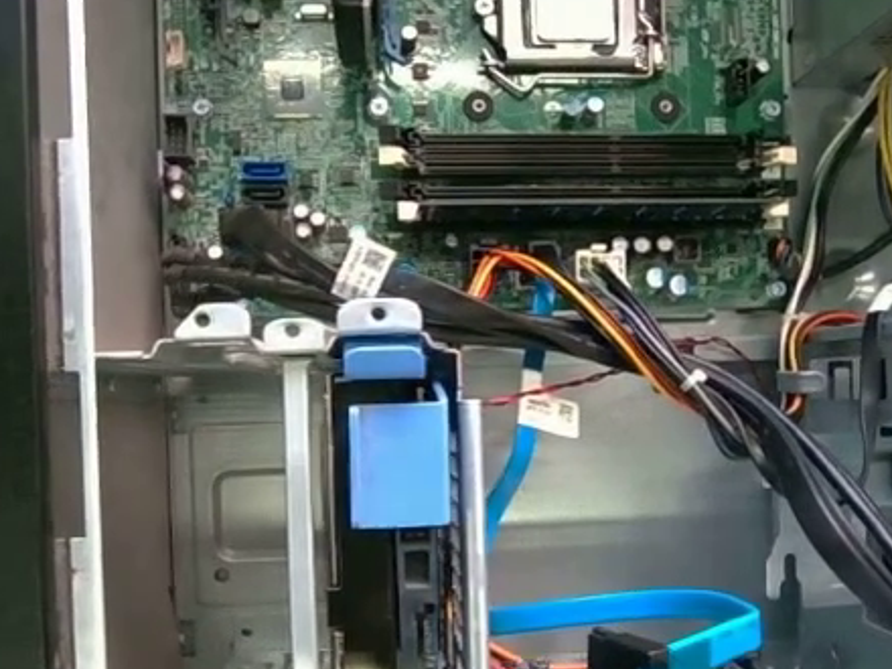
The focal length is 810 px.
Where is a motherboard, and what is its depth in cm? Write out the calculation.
Position in the image: (451, 82)
Endpoints: (165, 110), (785, 110)
Size in the image = 785 − 165 = 620 px
Physical size ≈ 24.1 cm
Distance from the camera = focal length × physical size ÷ size in the image = 810 × 24.1 ÷ 620 = 31.5 cm
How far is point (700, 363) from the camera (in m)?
0.268
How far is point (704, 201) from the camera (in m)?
0.285
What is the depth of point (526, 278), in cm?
29.4
